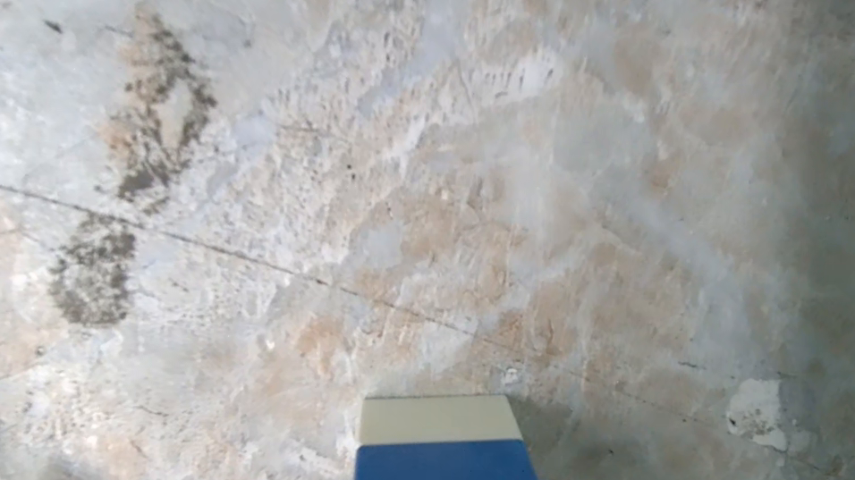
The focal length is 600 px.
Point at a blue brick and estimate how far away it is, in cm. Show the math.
Pixel: (417, 474)
Opposite edges: (354, 477), (534, 474)
Apparent size = √((534 − 354)² + (477 − 474)²) = 180 px
Actual size ≈ 3.1 cm
Depth = focal length × actual size / apparent size = 600 × 3.1 / 180 = 10.3 cm
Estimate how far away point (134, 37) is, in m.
0.104
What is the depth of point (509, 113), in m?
0.114
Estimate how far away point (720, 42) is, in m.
0.113
